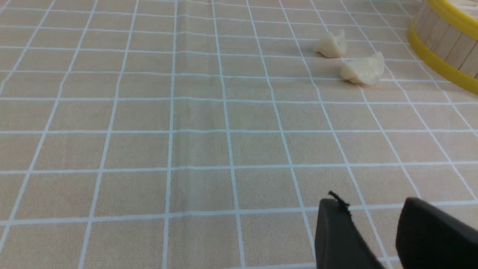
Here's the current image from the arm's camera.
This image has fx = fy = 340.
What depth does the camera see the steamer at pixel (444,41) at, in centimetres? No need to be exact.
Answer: 38 centimetres
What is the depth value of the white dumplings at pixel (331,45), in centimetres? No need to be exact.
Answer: 39 centimetres
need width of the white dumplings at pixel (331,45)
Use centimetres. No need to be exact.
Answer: 4 centimetres
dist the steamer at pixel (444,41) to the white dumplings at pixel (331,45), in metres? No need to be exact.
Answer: 0.12 metres
